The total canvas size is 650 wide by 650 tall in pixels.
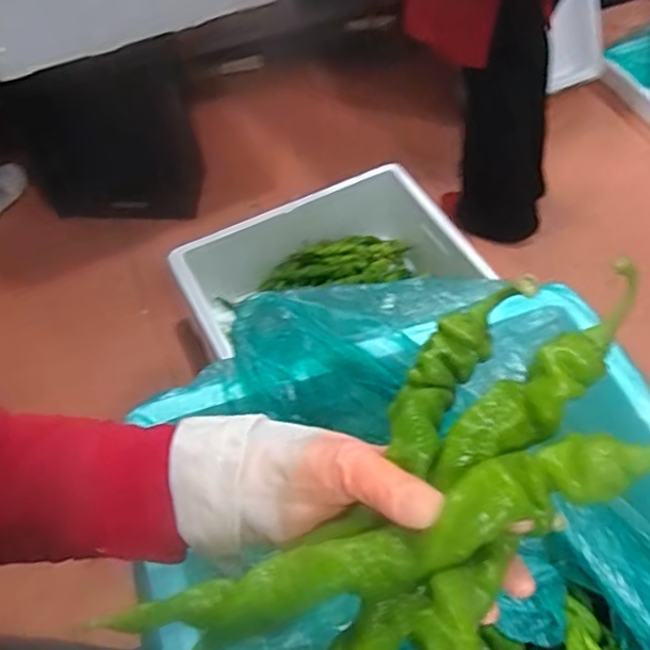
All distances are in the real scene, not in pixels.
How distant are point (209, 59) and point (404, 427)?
6.252 ft

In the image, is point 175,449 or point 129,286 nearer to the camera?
point 175,449

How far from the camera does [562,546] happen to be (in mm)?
565

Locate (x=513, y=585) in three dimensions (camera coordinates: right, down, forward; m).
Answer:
(0.100, 0.140, 0.341)

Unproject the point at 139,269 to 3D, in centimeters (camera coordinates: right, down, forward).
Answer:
(-49.7, -14.5, 175.8)

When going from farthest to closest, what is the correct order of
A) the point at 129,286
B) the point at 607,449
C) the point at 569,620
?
the point at 129,286, the point at 569,620, the point at 607,449

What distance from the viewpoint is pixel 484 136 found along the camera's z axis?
2.073 metres

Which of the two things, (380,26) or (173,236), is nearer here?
(173,236)

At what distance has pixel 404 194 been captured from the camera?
5.360 feet

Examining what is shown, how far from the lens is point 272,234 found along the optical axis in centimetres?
156.2

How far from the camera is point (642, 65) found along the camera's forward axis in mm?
2254

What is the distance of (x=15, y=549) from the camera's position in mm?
364

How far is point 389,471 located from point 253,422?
9.5 cm

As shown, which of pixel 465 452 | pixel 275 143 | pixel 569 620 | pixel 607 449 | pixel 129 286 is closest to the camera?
pixel 607 449

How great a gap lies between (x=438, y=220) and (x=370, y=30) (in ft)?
2.562

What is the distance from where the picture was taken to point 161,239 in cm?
178.6

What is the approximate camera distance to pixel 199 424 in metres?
0.379

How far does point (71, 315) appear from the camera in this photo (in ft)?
5.912

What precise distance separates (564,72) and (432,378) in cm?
203.8

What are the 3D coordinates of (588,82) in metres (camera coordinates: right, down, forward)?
(0.836, -0.762, 2.141)

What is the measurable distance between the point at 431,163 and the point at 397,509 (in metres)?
1.822

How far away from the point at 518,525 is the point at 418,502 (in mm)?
60

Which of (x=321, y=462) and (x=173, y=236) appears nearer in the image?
(x=321, y=462)
